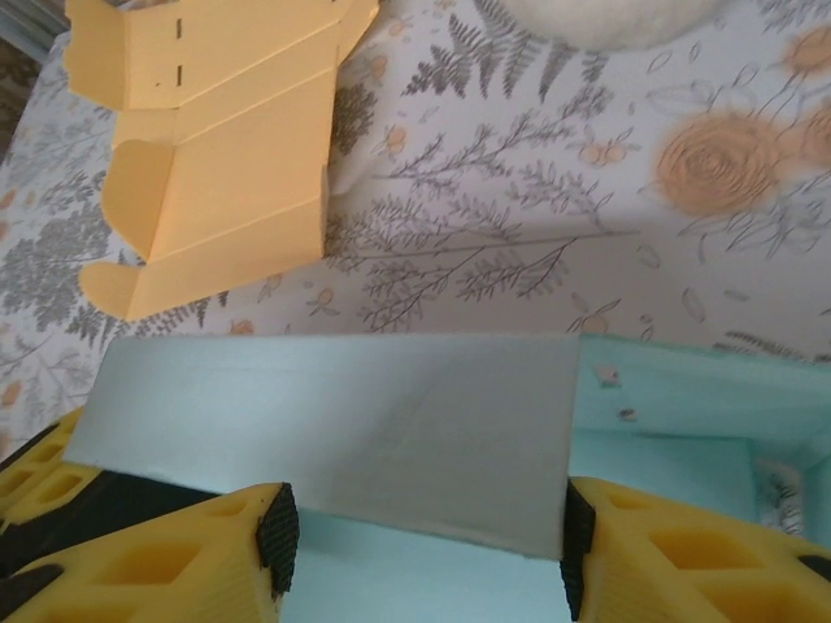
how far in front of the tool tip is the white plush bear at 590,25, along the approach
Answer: about 0.153m
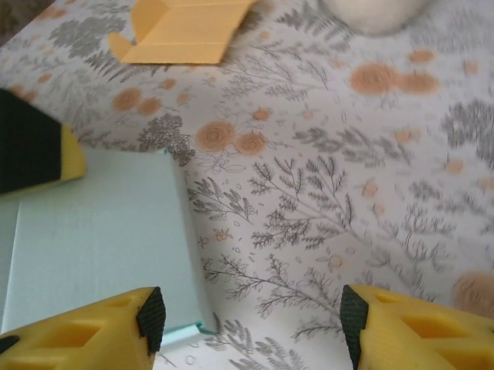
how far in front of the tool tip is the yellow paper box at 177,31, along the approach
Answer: about 0.406m
